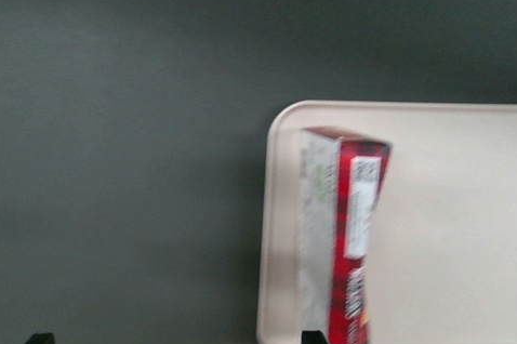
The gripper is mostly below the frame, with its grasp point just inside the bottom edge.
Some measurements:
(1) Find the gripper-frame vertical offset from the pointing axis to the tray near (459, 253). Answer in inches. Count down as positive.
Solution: 1.8
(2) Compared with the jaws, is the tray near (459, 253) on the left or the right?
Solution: right
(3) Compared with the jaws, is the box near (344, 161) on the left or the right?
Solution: right
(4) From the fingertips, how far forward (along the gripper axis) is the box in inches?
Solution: 5.9
